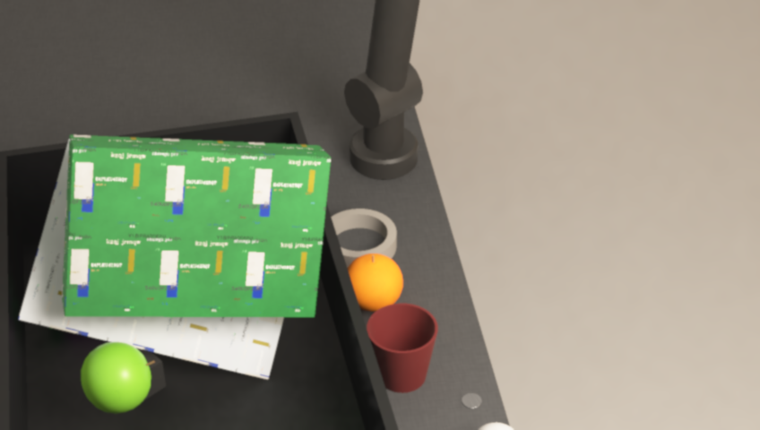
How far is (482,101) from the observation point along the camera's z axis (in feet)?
10.566

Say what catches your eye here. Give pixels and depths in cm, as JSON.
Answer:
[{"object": "coin", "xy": [471, 400], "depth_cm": 151.2}]

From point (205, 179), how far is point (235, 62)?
0.708 meters

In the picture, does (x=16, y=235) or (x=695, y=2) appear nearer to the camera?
(x=16, y=235)

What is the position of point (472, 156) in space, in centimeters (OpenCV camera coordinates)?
(21.8, -13.8, 304.5)

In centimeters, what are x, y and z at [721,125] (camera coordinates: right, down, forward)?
(82.7, -21.6, 313.6)

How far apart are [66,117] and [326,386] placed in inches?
27.32

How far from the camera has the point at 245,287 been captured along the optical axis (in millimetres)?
1456

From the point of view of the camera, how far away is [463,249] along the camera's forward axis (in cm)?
278.6

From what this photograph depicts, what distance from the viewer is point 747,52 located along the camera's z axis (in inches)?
133.51

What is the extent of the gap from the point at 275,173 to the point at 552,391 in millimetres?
1191

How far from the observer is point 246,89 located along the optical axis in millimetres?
2022

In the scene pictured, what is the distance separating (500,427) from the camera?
1.406m

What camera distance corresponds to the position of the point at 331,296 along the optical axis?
1602 millimetres

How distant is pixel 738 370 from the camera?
8.221ft

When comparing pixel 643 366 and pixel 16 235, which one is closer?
pixel 16 235

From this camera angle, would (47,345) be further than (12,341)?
Yes

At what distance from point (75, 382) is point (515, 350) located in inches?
47.04
